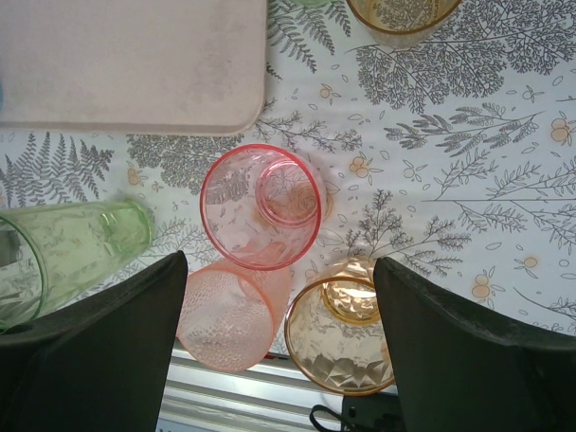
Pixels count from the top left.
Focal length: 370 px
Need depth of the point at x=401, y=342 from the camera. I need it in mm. The camera is separated from the point at x=401, y=342 by 115 mm.
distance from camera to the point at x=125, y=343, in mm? Relative to the camera, the point at x=125, y=343 sits at a depth of 92 mm.
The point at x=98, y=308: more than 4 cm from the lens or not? Yes
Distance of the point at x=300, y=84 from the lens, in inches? Looking through the camera, the point at x=300, y=84 is about 12.2 in away.
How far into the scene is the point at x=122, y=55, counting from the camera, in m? From the viewpoint of this photo, the point at x=122, y=55 is 0.341 m away.
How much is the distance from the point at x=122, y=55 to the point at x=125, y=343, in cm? The 3D distance between the point at x=122, y=55 and the point at x=125, y=343 comes to 32.8 cm.
